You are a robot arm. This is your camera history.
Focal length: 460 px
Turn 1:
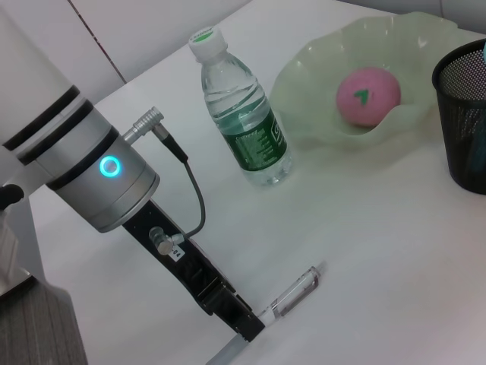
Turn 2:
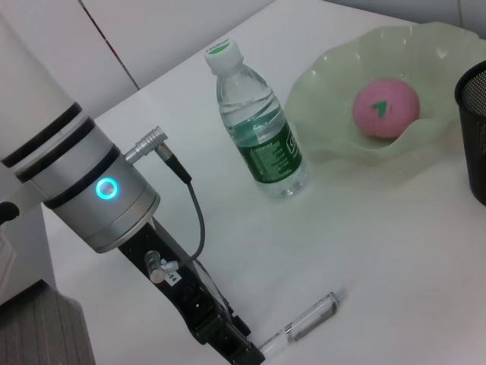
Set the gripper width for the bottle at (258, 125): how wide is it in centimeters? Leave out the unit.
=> 5.9
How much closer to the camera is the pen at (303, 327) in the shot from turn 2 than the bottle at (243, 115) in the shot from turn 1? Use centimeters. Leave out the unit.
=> 7.4
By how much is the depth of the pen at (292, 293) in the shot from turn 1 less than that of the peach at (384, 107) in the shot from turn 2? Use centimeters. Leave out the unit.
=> 7.0
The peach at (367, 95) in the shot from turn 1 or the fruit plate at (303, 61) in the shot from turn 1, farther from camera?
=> fruit plate
